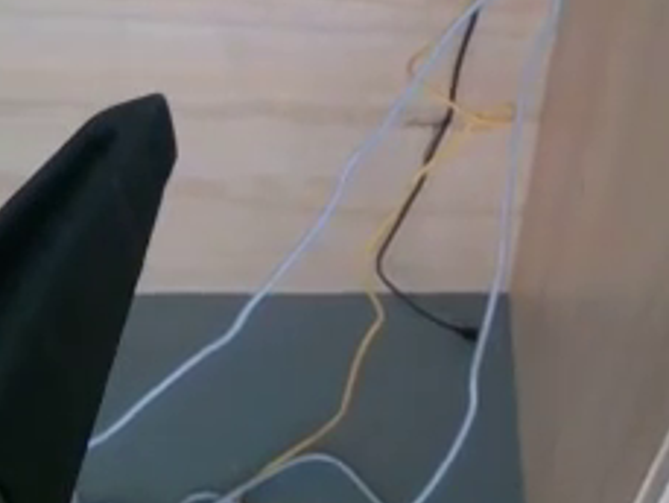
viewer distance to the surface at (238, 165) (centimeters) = 106
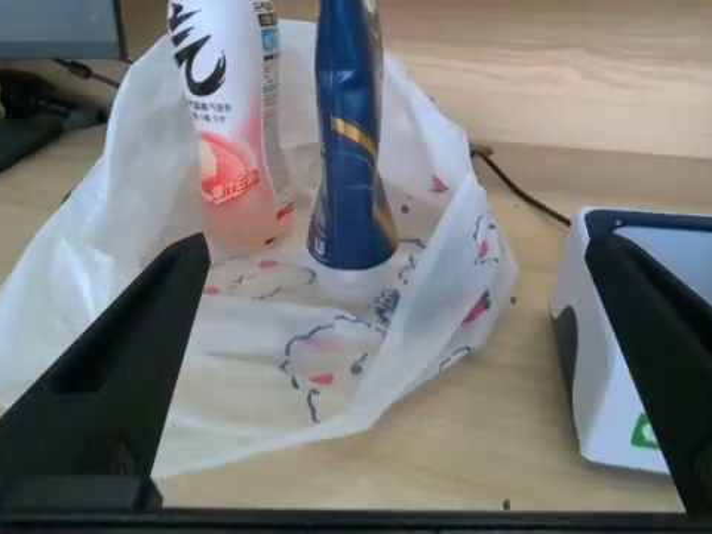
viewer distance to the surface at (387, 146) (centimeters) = 39
